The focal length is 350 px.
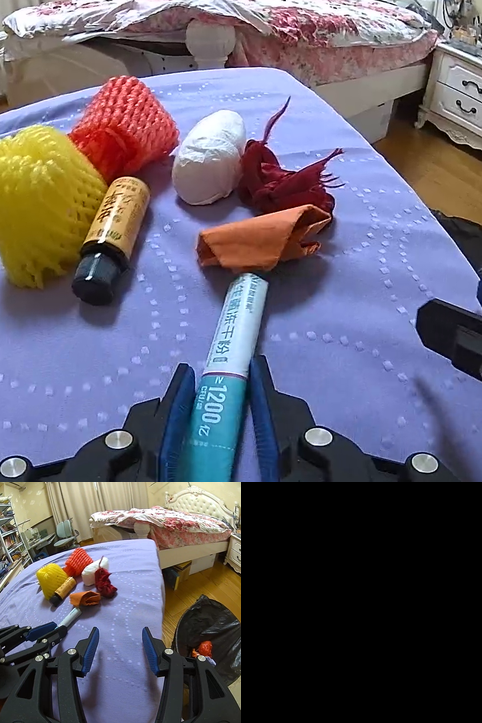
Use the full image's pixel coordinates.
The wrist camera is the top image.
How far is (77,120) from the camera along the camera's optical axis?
0.990ft

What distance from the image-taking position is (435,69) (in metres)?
1.555

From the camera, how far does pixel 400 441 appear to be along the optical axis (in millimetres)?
101

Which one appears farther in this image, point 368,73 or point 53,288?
point 368,73

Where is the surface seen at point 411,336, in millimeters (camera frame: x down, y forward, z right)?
(39, 134, 74)

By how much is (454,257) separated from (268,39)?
689 mm

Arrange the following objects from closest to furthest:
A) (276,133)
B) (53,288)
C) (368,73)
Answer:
(53,288)
(276,133)
(368,73)

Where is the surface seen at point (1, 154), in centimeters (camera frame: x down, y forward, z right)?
(-4.3, 12.9, -10.6)

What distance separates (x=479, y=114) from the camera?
148.9 cm

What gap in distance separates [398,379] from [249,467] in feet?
0.219

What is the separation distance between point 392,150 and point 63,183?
169.6 cm

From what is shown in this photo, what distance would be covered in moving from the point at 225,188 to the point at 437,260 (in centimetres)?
12.4

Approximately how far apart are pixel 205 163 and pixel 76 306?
96mm

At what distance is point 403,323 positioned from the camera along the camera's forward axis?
13.9 cm

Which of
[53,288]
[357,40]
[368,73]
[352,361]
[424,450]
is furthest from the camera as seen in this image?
[368,73]

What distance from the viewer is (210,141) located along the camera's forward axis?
18.5 centimetres

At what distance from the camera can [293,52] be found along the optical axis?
0.778 metres

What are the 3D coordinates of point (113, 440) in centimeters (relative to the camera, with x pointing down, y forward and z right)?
(4.6, 6.9, -3.0)

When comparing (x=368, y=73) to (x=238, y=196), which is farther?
(x=368, y=73)

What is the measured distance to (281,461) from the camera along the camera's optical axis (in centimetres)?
6.8

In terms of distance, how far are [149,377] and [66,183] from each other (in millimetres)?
91

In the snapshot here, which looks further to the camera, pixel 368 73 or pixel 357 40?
pixel 368 73

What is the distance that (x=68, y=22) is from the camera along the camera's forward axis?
32.34 inches
